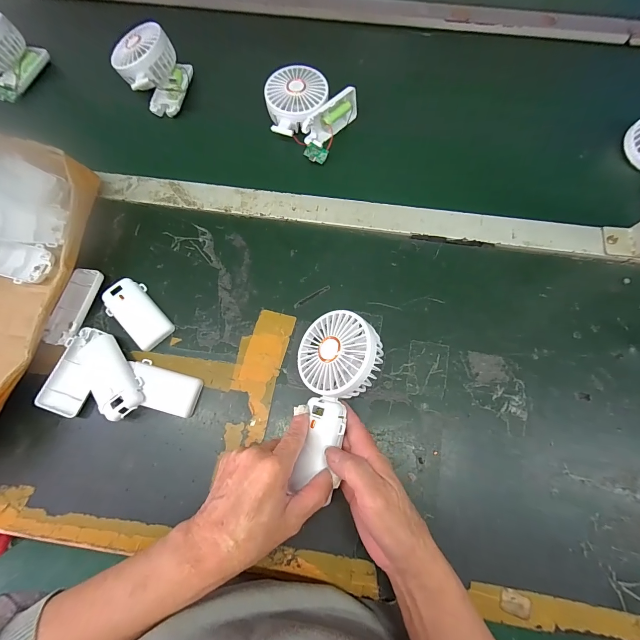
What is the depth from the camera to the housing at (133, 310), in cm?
39.5
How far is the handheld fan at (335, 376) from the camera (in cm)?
33.4
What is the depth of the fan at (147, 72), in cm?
48.0
